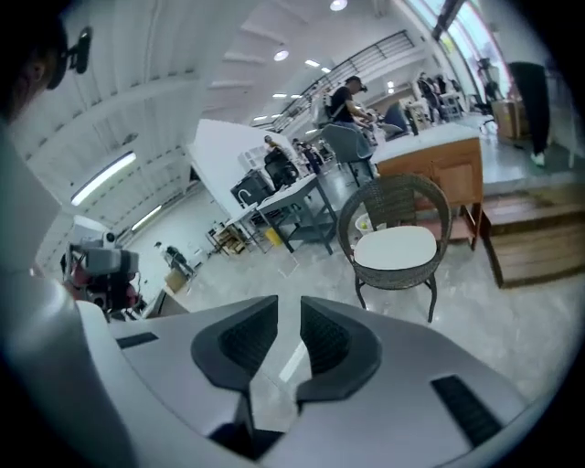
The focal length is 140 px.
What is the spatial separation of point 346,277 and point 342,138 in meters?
1.227

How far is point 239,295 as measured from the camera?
5.835 ft

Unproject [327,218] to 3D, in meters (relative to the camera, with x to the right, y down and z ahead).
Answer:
(0.445, -0.167, 1.659)

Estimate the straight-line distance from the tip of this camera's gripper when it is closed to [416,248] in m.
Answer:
0.704

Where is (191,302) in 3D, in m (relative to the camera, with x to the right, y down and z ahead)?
(-2.237, 1.580, 2.481)

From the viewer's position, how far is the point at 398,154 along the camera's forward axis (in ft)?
1.842

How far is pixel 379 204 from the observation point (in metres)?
0.710

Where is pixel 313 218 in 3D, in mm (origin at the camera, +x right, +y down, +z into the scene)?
(217, -131, 1315)

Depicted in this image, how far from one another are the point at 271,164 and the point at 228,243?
7.490 feet

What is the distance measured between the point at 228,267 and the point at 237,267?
0.446m

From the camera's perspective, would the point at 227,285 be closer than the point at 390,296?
No

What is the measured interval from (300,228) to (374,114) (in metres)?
1.781

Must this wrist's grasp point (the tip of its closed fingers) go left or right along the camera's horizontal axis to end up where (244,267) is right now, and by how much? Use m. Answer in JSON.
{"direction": "left", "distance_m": 0.864}

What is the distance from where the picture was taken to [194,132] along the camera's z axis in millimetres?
1995

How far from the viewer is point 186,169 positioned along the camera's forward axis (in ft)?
10.147

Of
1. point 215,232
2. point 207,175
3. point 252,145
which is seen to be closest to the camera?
point 207,175

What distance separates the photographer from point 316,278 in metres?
1.300

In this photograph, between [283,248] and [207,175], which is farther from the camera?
[207,175]

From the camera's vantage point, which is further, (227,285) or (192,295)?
(192,295)

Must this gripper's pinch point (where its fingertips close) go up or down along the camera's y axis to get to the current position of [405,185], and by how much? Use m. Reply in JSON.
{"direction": "up", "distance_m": 0.294}

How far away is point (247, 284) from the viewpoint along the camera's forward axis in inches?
75.05

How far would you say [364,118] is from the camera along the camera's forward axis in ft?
3.944

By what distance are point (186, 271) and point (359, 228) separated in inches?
197.42

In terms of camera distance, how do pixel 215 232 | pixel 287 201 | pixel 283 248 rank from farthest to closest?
pixel 215 232
pixel 283 248
pixel 287 201

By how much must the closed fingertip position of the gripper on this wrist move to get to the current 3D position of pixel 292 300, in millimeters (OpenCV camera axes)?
(12, 608, 1135)

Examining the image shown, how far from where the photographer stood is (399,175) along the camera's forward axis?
0.574 m

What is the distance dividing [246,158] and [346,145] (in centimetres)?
367.2
